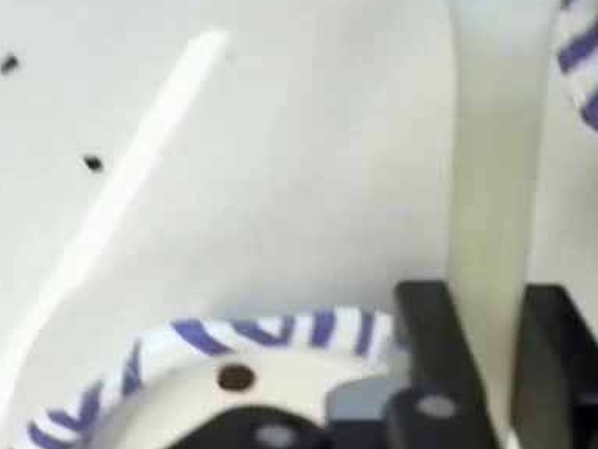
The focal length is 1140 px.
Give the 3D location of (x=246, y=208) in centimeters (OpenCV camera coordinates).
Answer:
(-1.4, -0.4, 29.8)

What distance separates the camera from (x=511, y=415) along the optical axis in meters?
0.170

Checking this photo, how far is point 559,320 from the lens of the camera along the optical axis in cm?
15.5

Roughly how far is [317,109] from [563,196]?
0.072 m

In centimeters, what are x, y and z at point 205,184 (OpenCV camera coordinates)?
(-2.4, -1.0, 29.4)

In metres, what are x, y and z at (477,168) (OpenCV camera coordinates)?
(0.026, -0.008, 0.167)

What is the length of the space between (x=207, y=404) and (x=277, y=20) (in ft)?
0.356

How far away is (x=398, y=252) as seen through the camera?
308 mm

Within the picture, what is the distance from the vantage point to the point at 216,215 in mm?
298

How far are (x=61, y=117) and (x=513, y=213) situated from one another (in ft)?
0.487

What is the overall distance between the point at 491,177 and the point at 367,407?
41 millimetres

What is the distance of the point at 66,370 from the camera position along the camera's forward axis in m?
0.309

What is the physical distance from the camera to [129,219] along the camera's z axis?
0.295 meters

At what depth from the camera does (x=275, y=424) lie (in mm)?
122

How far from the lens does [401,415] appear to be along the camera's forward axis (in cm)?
12.7

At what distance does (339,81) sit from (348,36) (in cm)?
1.2

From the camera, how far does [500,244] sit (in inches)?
6.65

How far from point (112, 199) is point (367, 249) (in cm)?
6.9
